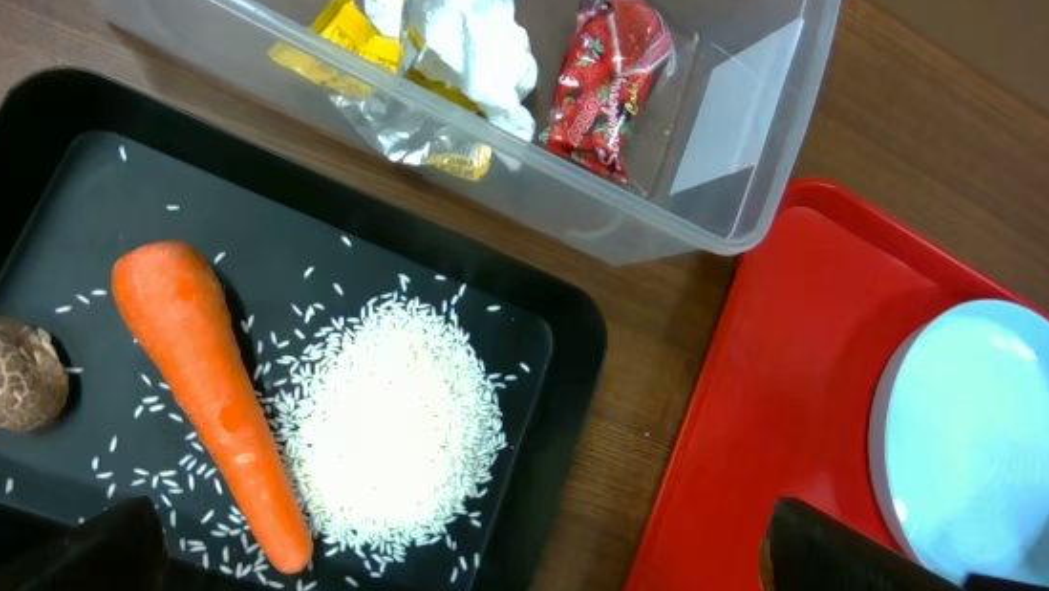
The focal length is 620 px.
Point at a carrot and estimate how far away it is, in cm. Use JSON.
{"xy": [165, 280], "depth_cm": 24.4}
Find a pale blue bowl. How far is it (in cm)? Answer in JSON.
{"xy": [975, 410], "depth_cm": 39.2}
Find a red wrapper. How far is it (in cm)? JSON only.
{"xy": [618, 50], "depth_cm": 32.2}
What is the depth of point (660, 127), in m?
0.356
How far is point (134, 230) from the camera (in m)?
0.279
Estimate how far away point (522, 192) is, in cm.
27.8
